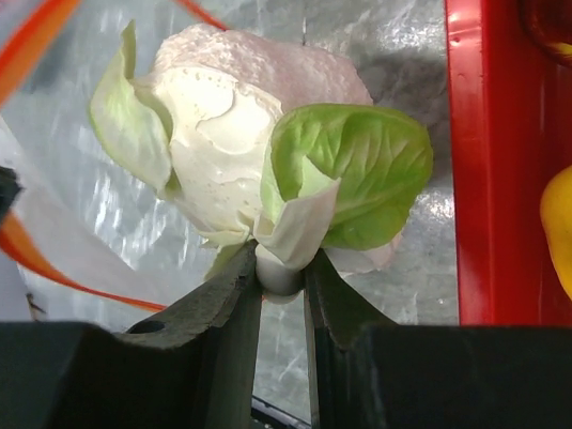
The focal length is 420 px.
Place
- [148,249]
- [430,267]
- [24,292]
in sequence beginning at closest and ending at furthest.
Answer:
[430,267], [148,249], [24,292]

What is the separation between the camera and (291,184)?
115 mm

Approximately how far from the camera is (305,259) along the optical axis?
120 mm

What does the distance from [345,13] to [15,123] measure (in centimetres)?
48.8

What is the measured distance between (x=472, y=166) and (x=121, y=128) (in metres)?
0.121

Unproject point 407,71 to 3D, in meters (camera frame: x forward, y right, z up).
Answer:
(0.226, 0.067, 0.079)

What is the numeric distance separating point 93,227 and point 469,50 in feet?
1.510

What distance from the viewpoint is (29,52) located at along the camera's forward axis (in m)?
0.149

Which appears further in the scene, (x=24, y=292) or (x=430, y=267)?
(x=24, y=292)

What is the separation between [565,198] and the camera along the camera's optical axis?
153mm

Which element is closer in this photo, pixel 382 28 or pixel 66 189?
pixel 382 28

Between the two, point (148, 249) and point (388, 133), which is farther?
point (148, 249)

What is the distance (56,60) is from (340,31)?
342 mm

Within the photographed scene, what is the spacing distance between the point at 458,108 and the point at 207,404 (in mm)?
125

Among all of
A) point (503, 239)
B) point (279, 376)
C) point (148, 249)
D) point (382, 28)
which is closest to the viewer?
point (503, 239)

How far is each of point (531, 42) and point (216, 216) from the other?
135 millimetres

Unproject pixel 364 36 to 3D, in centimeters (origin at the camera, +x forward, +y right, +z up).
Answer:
(23.5, 4.5, 10.2)

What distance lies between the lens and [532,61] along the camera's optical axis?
16.8cm

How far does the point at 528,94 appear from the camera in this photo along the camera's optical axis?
0.168m

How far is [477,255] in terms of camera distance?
15.3cm

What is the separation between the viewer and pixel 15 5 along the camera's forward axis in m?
0.428

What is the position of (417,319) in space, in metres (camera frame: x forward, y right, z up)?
(0.267, 0.084, -0.066)

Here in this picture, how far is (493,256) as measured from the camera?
15.0 centimetres
